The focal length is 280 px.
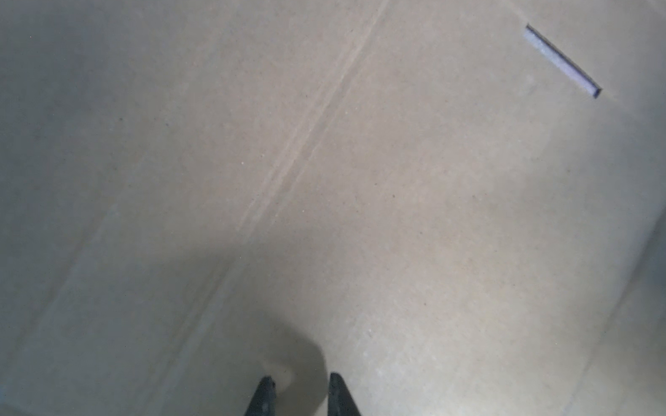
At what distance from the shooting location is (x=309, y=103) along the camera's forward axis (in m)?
0.103

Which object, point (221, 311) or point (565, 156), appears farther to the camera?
point (565, 156)

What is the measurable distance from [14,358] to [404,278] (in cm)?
13.3

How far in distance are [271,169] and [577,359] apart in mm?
144

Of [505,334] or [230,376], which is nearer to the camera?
[230,376]

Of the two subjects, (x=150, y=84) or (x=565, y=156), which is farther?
(x=565, y=156)

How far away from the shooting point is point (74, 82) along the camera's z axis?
84 millimetres

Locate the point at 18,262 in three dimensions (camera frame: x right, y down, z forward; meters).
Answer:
(-0.100, 0.016, 0.077)

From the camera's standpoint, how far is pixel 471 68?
0.392 ft

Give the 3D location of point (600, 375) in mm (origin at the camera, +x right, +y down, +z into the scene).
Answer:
(110, 65, 130)

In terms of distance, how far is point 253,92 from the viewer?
98mm

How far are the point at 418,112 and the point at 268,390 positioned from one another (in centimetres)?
10.6

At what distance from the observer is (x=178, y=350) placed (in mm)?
88

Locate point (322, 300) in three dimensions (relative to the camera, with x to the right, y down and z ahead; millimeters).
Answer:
(-5, 31, 101)

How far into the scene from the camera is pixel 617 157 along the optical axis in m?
0.135

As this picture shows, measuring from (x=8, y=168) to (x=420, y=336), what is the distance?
0.150 m

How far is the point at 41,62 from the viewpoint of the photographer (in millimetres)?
82

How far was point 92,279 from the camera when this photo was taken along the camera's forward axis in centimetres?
8.3

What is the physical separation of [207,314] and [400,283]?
0.231 ft

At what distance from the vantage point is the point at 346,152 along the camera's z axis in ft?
0.346

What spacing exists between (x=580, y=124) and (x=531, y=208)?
0.039 metres
